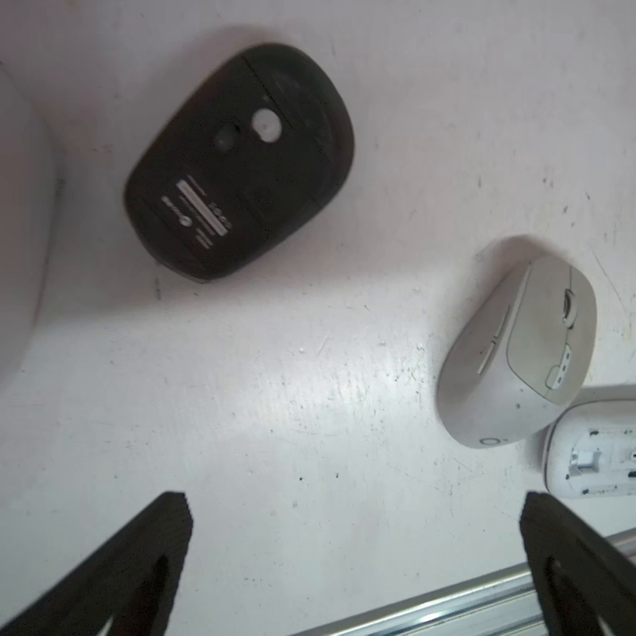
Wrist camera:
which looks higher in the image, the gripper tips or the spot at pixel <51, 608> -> The gripper tips
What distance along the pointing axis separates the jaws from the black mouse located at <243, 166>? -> 3.2 inches
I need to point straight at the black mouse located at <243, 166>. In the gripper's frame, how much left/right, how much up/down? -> Left: 1.7 inches, then up: 2.9 inches
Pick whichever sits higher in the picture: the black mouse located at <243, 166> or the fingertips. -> The black mouse located at <243, 166>
